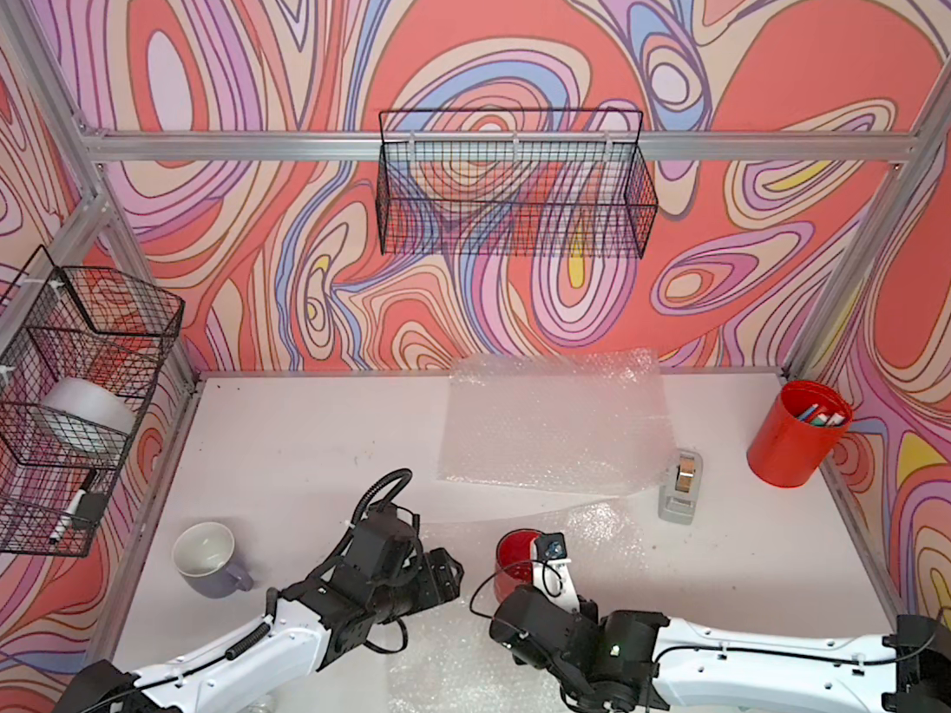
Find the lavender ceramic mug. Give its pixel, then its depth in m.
(204, 554), 0.979 m
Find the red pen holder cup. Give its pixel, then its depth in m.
(793, 444), 0.988 m
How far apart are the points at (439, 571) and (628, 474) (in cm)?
43.1
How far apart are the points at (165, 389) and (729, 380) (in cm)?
108.3
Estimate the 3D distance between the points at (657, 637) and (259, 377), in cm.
94.8
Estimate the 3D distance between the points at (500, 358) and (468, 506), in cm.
32.3
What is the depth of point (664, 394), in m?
1.198
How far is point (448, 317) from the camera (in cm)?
117.6
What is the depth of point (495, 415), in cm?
114.6
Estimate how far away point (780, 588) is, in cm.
94.6
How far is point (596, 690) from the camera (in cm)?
57.2
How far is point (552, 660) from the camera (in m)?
0.601
